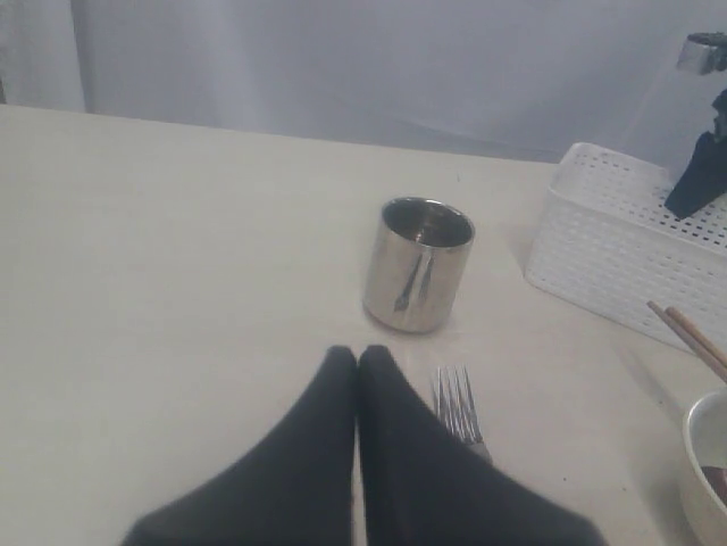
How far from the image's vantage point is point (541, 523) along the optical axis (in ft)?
0.177

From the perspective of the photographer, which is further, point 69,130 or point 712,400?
point 69,130

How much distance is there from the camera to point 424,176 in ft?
2.160

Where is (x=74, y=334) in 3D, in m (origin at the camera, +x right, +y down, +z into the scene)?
(-0.187, 0.057, 0.368)

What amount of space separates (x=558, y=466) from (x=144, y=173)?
1.470 ft

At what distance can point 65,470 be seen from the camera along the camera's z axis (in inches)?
11.49

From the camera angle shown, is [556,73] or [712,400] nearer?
[712,400]

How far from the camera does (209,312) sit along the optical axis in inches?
15.90

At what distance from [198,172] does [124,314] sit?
222 millimetres

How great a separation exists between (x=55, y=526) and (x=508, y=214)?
0.488 metres

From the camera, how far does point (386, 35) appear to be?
80.6 centimetres

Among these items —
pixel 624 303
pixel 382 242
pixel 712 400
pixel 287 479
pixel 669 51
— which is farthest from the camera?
pixel 669 51

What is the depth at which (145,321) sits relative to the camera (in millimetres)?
387

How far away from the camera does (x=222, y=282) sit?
0.434 metres

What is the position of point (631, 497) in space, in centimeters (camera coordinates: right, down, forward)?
(15.4, 14.3, 32.4)

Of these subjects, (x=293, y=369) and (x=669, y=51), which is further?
(x=669, y=51)

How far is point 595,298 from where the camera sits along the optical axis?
471mm

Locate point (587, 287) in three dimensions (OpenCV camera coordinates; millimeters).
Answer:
(189, 33, 470)

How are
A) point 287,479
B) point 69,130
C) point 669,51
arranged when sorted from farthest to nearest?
point 669,51
point 69,130
point 287,479

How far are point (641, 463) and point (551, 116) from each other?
65.1cm

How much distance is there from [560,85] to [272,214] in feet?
1.821

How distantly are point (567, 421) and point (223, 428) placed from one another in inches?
8.57

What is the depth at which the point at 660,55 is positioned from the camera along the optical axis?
0.830 meters
